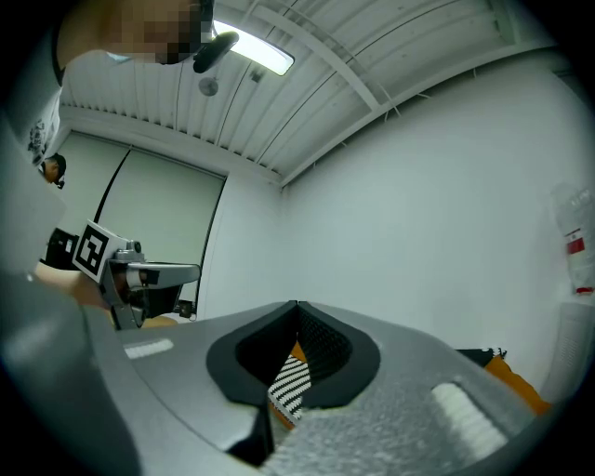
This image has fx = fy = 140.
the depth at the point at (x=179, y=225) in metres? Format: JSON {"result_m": 1.52}
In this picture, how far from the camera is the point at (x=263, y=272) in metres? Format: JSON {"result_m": 1.95}
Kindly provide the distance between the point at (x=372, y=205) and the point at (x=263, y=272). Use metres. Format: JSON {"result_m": 1.62}
